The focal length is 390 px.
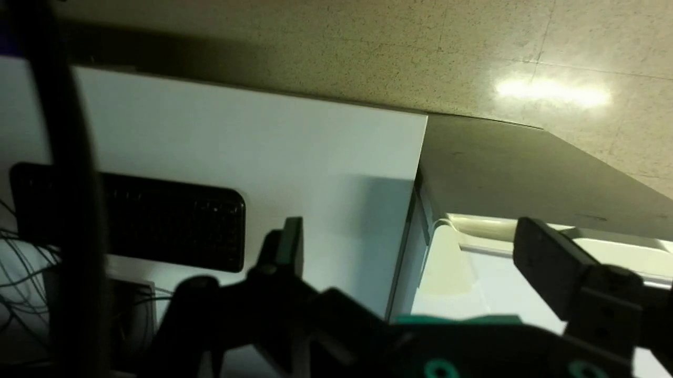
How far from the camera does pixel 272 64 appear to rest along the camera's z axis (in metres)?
1.401

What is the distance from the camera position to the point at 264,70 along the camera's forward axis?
141.3 cm

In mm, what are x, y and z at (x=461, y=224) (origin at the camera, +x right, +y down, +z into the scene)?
(174, 49, 546)

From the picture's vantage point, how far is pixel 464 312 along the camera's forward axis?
0.573 m

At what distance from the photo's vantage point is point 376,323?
3.42 inches

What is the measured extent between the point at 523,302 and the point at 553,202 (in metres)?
0.181

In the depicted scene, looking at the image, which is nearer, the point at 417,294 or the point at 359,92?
the point at 417,294

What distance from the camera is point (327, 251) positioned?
0.747 meters

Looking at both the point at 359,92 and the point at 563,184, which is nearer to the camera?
the point at 563,184

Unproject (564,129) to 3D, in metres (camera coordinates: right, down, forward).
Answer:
(0.789, -0.213, 1.349)

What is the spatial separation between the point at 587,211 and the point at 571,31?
0.910m

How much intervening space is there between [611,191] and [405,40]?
0.825 meters

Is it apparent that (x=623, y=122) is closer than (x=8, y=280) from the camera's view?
No

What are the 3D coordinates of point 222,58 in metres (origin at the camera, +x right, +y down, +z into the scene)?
(-0.429, -0.489, 1.420)

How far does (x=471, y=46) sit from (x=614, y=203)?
2.638ft

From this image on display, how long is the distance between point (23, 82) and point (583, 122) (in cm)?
156.1

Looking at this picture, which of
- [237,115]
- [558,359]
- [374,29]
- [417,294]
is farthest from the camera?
[374,29]

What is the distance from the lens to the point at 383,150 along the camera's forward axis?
2.181 ft

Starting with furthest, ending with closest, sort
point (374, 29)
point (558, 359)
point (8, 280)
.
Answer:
point (374, 29), point (8, 280), point (558, 359)

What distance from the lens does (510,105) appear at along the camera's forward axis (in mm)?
1342

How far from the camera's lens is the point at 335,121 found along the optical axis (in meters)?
0.661

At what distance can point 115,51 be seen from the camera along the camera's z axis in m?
1.467

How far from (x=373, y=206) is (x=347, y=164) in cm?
9.1
